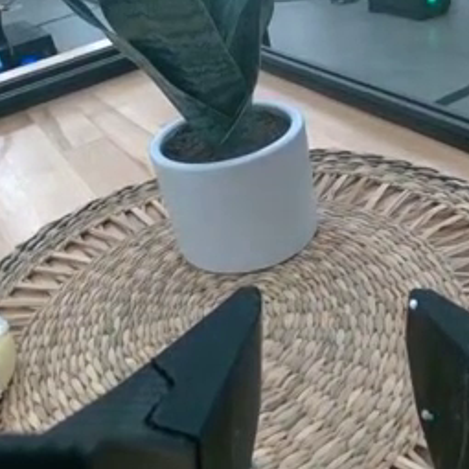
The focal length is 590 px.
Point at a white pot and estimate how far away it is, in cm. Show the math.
Pixel: (234, 184)
Endpoints: (166, 206), (312, 175)
Apparent size = √((312 − 166)² + (206 − 175)²) = 149 px
Physical size ≈ 9.1 cm
Distance from the camera = focal length × physical size / apparent size = 590 × 9.1 / 149 = 36.0 cm
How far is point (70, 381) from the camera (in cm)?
31.4
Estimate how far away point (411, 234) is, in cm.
37.2
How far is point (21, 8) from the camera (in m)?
3.466
